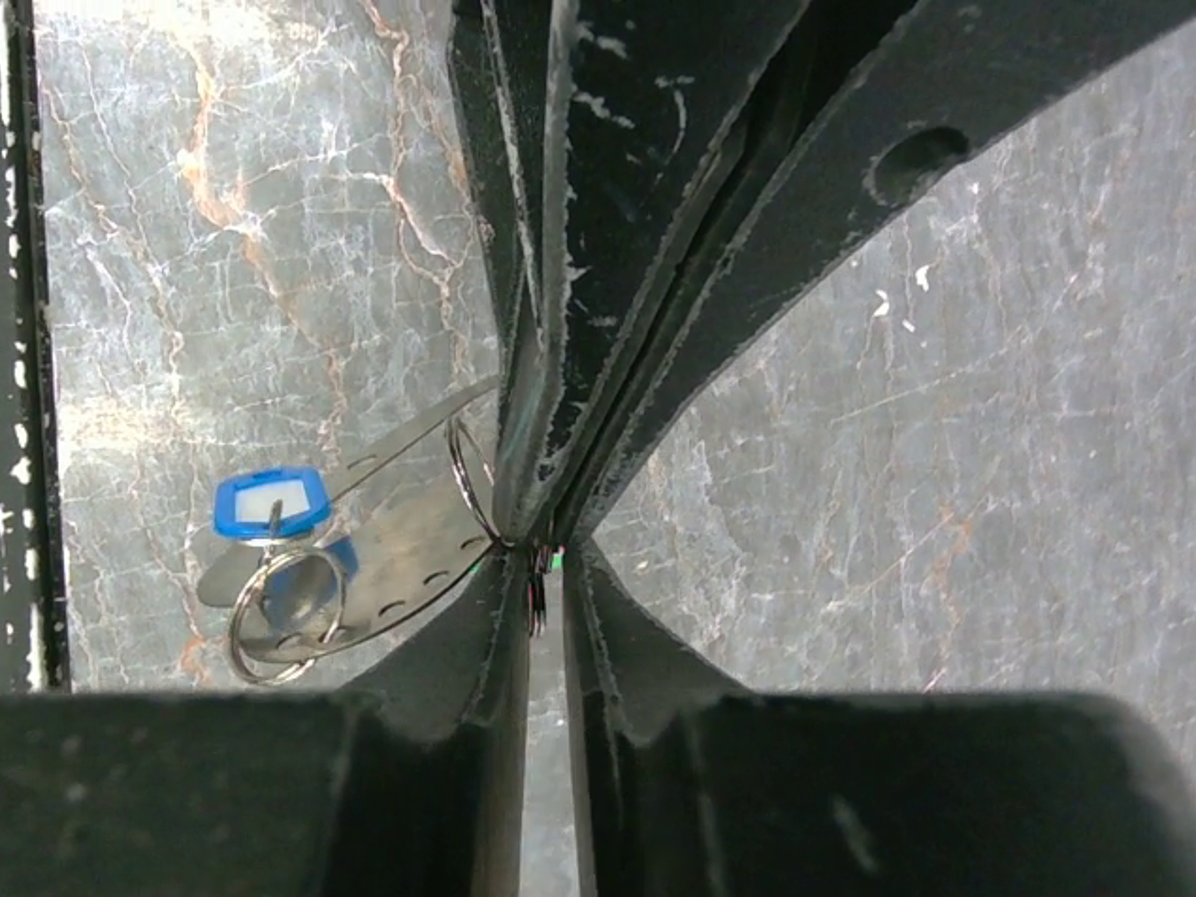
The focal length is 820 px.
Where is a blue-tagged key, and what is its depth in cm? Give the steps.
Pixel: (279, 494)
Edges: (216, 508), (329, 499)
Span in the image = √((329 - 216)² + (508 - 499)²) = 113 px
Actual span ≈ 4.0 cm
Distance from the camera = focal length × actual span / span in the image = 820 × 4.0 / 113 = 29.0 cm
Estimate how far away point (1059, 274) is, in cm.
39.3
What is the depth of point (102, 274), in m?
0.27
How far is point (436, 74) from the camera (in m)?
0.28
